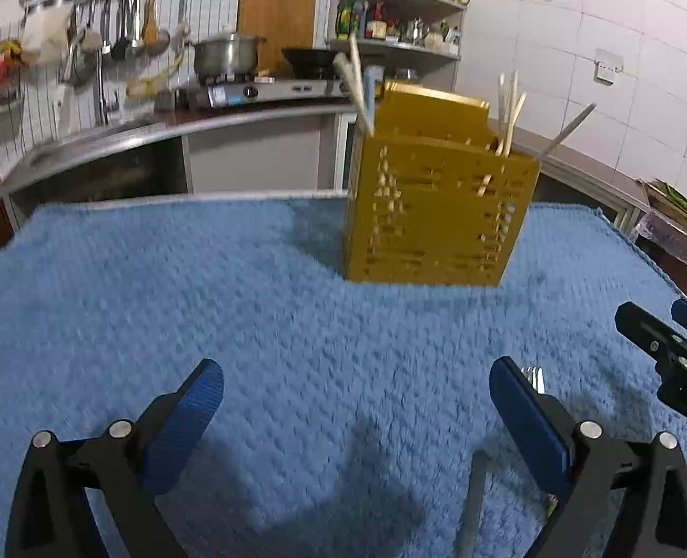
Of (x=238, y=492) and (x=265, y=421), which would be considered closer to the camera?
(x=238, y=492)

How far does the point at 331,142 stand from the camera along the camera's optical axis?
1.186m

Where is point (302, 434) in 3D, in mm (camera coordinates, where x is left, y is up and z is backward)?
(24, -87, -167)

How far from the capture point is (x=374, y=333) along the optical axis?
0.234m

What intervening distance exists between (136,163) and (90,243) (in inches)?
26.88

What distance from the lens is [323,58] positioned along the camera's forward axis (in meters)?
1.107

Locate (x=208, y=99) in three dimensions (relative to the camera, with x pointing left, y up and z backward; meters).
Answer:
(0.420, 0.546, -0.828)

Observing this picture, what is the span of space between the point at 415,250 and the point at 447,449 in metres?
0.158

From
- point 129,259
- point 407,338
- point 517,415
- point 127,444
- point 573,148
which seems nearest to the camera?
point 127,444

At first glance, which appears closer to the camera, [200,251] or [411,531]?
[411,531]

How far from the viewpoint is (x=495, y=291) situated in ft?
0.939

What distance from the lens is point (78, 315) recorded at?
0.682 ft

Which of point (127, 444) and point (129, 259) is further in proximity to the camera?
point (129, 259)

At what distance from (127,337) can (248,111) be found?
894 mm

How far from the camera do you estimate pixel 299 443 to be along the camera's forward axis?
163mm

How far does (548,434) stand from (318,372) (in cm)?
15.6

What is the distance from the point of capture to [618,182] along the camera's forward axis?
820 mm

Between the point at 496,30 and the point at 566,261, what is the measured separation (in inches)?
63.04

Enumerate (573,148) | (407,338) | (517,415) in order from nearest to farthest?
1. (517,415)
2. (407,338)
3. (573,148)

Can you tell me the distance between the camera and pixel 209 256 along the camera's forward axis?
0.289m

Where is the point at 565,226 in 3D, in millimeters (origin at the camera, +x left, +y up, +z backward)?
(-361, 83, -435)

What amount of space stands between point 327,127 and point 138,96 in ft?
2.662

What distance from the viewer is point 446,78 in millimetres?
1535
